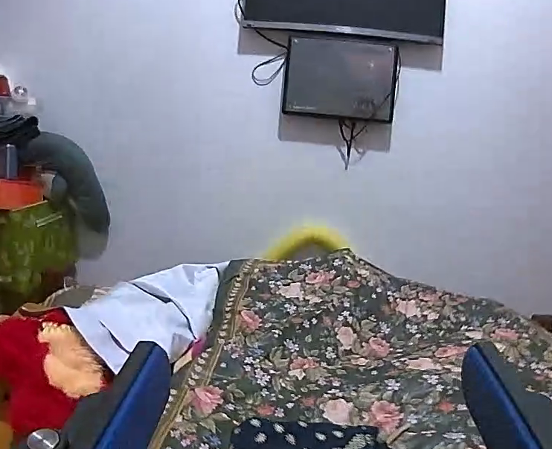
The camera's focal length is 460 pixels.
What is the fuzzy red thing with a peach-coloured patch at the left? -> It looks like a plush soft toy, though only part of it can be seen.
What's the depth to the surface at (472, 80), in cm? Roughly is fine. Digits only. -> 159
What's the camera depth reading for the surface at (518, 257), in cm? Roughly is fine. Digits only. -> 172
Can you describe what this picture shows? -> A robot's or hand-held gripper's two blue and black jaws reach toward a heap covered in flowery fabric, with a red furry item and a pale cloth to the left and dark screens with dangling cables on the plain wall behind.
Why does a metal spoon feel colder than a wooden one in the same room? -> Metal conducts heat away from your hand faster than wood does, so it feels colder even at the same temperature.
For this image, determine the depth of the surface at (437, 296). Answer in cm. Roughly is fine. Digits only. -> 99
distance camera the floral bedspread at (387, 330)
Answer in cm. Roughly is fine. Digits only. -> 90
